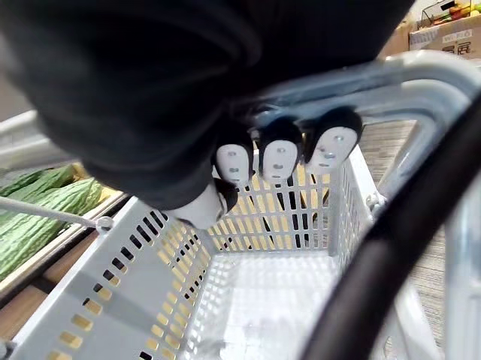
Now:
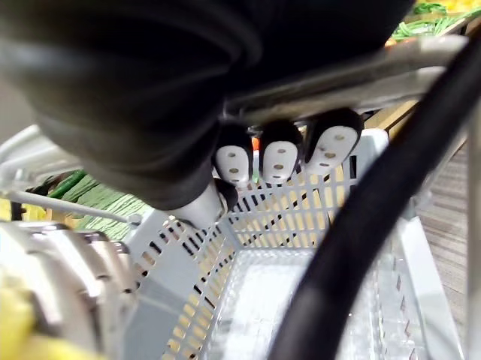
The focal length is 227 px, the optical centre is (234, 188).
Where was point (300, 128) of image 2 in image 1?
moved
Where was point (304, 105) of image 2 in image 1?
moved
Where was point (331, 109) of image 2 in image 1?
on the gripper
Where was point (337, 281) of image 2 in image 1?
on the gripper
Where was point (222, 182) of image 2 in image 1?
on the gripper
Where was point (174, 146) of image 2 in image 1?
on the gripper
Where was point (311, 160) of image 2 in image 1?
on the gripper
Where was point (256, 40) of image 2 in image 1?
on the gripper
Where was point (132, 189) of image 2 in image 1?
on the gripper
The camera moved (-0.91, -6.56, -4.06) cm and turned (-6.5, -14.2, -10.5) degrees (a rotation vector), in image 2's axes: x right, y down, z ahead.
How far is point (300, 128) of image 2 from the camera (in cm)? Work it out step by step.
Same point in image 1: it moved, so can't triangulate
Depth ≈ 8.9 cm
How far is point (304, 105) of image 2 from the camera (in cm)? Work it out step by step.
Same point in image 1: it moved, so can't triangulate
Depth ≈ 7.6 cm
